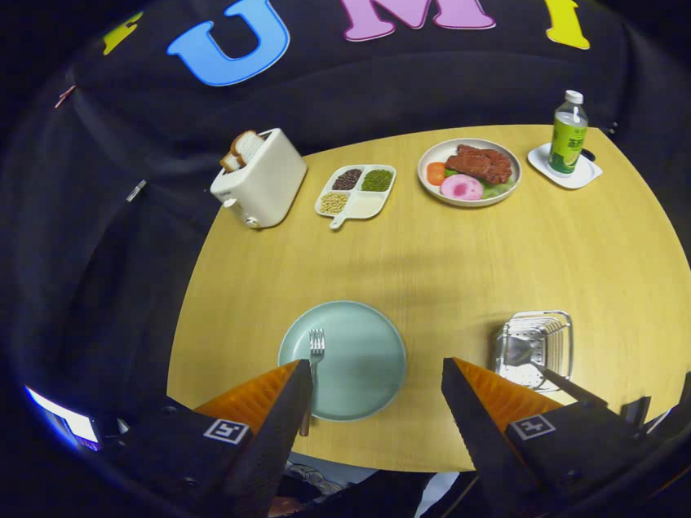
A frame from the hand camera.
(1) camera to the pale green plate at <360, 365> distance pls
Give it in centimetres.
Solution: Approximately 35 cm
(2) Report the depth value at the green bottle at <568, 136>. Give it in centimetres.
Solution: Approximately 28 cm
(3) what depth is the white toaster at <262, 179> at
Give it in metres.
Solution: Approximately 0.52 m
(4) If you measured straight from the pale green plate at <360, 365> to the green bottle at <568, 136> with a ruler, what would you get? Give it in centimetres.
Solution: Approximately 54 cm
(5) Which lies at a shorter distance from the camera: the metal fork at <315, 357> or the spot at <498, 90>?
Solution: The metal fork at <315, 357>
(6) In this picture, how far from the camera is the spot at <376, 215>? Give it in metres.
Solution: Approximately 0.50 m
